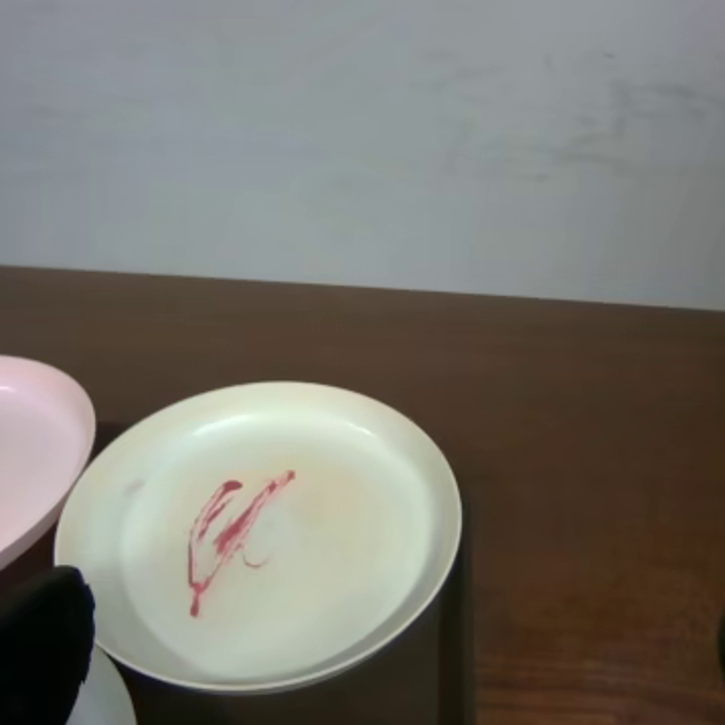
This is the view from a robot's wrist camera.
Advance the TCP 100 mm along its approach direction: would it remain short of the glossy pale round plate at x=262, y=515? yes
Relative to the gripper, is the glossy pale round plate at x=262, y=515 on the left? yes
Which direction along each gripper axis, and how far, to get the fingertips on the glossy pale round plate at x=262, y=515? 72 mm left / 137 mm down / 197 mm forward
